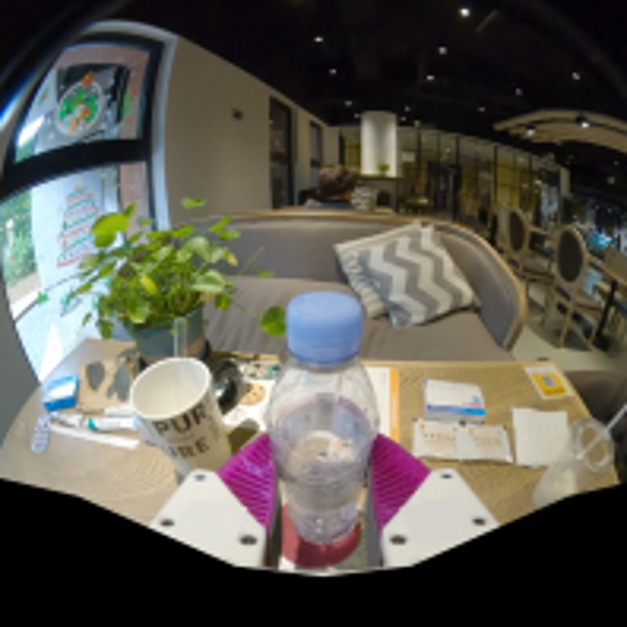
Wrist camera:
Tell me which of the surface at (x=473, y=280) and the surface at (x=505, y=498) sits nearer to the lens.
The surface at (x=505, y=498).

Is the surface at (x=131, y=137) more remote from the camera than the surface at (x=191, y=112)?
No.

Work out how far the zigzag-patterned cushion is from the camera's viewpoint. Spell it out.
One hundred three centimetres.

